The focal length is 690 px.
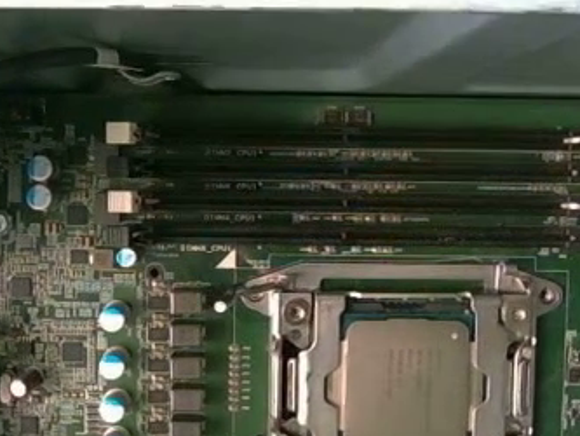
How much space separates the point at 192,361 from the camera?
0.703 ft

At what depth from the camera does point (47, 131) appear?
0.212 metres

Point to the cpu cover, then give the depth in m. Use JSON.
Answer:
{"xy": [310, 379], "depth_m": 0.217}

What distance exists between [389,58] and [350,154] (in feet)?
0.184

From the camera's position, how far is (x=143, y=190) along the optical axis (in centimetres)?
20.9

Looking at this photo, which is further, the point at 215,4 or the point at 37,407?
the point at 37,407

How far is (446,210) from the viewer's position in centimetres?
22.3

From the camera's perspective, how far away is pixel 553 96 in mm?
215

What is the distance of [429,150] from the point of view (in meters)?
0.222

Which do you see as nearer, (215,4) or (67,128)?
(215,4)

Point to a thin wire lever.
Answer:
[269,283]

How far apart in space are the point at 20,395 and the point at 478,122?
0.166 m

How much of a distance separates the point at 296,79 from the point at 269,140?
0.083ft

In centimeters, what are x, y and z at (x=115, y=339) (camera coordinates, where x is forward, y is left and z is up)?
(21.8, 5.6, -3.9)

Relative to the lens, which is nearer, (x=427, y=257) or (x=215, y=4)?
(x=215, y=4)

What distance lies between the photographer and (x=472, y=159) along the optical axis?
223 mm

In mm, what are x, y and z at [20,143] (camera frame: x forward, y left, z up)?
(211, 86, 23)

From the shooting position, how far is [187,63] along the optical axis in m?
0.183

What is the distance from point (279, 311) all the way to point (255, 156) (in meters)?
0.049
